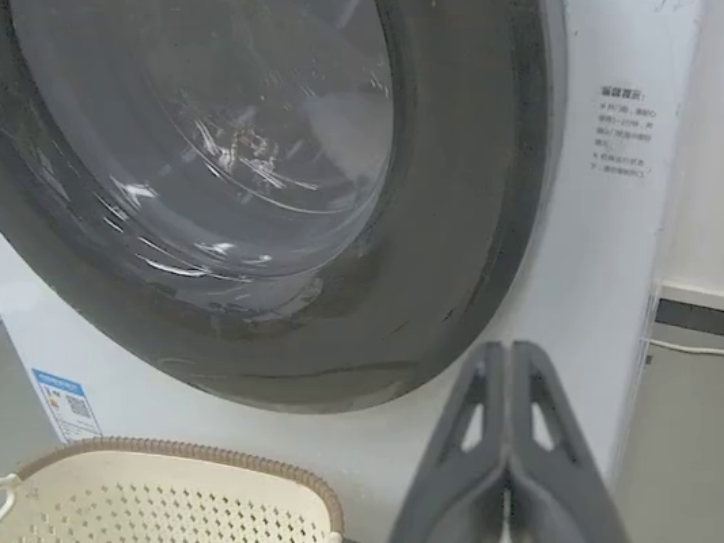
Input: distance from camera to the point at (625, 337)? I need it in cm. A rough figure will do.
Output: About 39 cm
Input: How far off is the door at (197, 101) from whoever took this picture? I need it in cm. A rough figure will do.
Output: About 54 cm
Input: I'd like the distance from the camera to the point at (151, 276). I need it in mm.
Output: About 535 mm
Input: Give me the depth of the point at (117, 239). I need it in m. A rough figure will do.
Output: About 0.55 m
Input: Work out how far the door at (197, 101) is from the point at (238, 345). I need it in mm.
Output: About 186 mm
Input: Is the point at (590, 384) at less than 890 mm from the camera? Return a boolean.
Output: True
